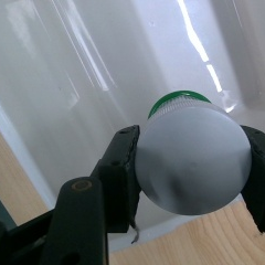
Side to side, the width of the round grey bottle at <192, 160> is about 0.040 m.
